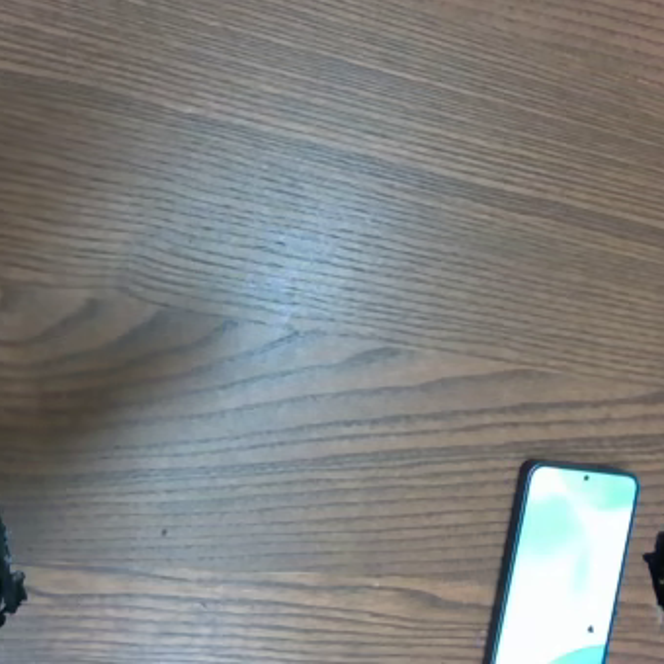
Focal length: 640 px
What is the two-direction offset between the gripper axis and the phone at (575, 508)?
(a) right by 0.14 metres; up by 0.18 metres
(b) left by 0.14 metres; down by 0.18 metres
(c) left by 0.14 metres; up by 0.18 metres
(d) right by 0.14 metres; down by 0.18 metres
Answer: (d) right by 0.14 metres; down by 0.18 metres
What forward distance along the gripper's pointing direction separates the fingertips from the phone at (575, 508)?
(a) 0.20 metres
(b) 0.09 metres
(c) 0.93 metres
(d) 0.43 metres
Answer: (a) 0.20 metres
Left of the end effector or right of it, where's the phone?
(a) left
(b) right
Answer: (b) right
